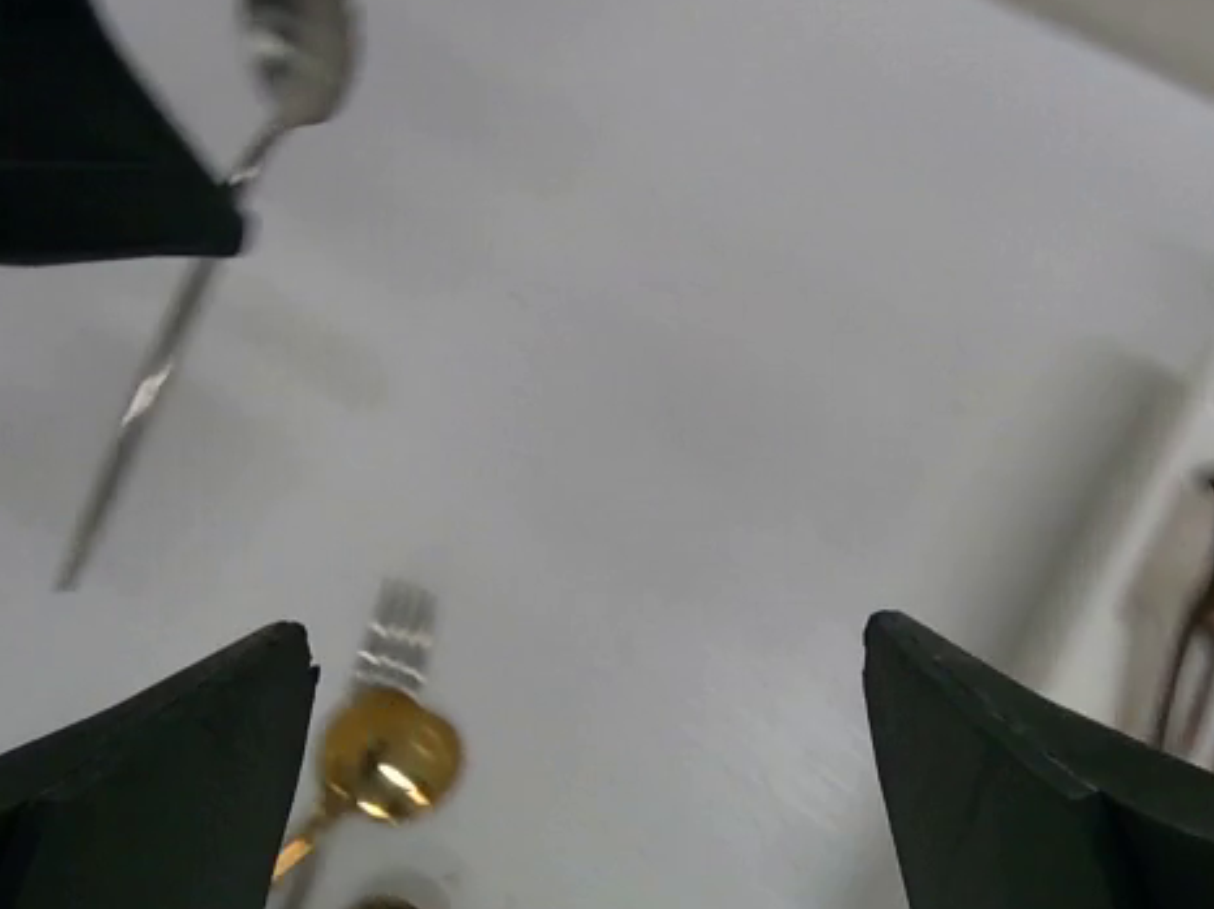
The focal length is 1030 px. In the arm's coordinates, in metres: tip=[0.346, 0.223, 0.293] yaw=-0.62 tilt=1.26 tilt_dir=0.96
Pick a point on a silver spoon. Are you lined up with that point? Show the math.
Silver spoon: pixel (295, 16)
Where the gripper would land if lowered vertically: (637, 820)
Gap right in the picture ≈ -0.081 m
Gap up in the picture ≈ 0.183 m
Picture right, in the arm's axes = (cos(yaw), sin(yaw)) = (cos(-0.62), sin(-0.62)) = (0.814, -0.581)
Picture up, in the arm's axes = (-sin(yaw), cos(yaw)) = (0.581, 0.814)
Move = gap right · picture right + gap up · picture up = -0.081 · (0.814, -0.581) + 0.183 · (0.581, 0.814) = (0.040, 0.196) m
Target = tip + move = (0.346, 0.223) + (0.040, 0.196) = (0.386, 0.419) m
Distance to move = √(0.040² + 0.196²) = 0.200 m
Lined up (within 0.02 m)? 0.200 ≥ 0.02, so no
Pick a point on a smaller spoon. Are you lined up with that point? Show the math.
Smaller spoon: pixel (389, 748)
Where the gripper would land if lowered vertically: (637, 820)
Gap right in the picture ≈ -0.095 m
Gap up in the picture ≈ 0.027 m
Picture right, in the arm's axes = (cos(yaw), sin(yaw)) = (cos(-0.62), sin(-0.62)) = (0.814, -0.581)
Picture up, in the arm's axes = (-sin(yaw), cos(yaw)) = (0.581, 0.814)
Move = gap right · picture right + gap up · picture up = -0.095 · (0.814, -0.581) + 0.027 · (0.581, 0.814) = (-0.062, 0.077) m
Target = tip + move = (0.346, 0.223) + (-0.062, 0.077) = (0.284, 0.300) m
Distance to move = √((-0.062)² + 0.077²) = 0.099 m
Lined up (within 0.02 m)? 0.099 ≥ 0.02, so no
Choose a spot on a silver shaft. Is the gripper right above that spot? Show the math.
Silver shaft: pixel (186, 306)
Where the gripper would land if lowered vertically: (637, 820)
Gap right in the picture ≈ -0.207 m
Gap up in the picture ≈ 0.231 m
Picture right, in the arm's axes = (cos(yaw), sin(yaw)) = (cos(-0.62), sin(-0.62)) = (0.814, -0.581)
Picture up, in the arm's axes = (-sin(yaw), cos(yaw)) = (0.581, 0.814)
Move = gap right · picture right + gap up · picture up = -0.207 · (0.814, -0.581) + 0.231 · (0.581, 0.814) = (-0.034, 0.308) m
Target = tip + move = (0.346, 0.223) + (-0.034, 0.308) = (0.312, 0.531) m
Distance to move = √((-0.034)² + 0.308²) = 0.310 m
Lined up (within 0.02 m)? 0.310 ≥ 0.02, so no
